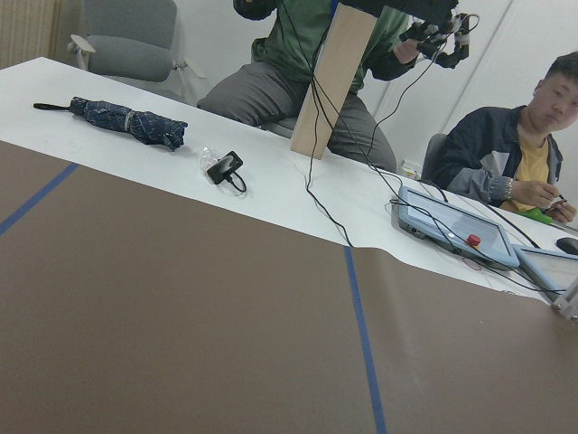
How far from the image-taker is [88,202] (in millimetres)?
511

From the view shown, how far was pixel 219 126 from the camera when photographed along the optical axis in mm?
1162

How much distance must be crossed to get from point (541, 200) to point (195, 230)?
4.147 feet

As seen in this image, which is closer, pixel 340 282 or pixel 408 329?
pixel 408 329

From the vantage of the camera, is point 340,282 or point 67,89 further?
point 67,89

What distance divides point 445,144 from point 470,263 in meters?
0.743

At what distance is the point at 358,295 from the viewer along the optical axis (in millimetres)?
541

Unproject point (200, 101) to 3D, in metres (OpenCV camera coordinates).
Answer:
(-0.273, -0.363, 1.295)

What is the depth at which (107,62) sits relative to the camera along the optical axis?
6.206 feet

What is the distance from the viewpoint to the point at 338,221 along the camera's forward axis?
92.8cm

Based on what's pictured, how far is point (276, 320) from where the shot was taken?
45.1 cm

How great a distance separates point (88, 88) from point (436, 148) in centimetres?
120.1

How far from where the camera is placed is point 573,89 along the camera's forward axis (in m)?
1.412

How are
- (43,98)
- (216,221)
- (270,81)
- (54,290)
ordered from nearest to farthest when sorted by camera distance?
(54,290) → (216,221) → (43,98) → (270,81)

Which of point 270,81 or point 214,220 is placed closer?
point 214,220

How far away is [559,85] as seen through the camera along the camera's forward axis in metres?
1.439

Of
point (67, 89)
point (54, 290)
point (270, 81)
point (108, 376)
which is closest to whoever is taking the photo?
point (108, 376)

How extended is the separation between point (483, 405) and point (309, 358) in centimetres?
20.0

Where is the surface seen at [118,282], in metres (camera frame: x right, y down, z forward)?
(-0.171, 0.063, 0.422)

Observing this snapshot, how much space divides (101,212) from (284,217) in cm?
41.5

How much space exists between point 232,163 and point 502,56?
78.38 inches

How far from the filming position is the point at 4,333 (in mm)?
336

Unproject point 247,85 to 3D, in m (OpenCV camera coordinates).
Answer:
(-0.132, -0.424, 1.330)
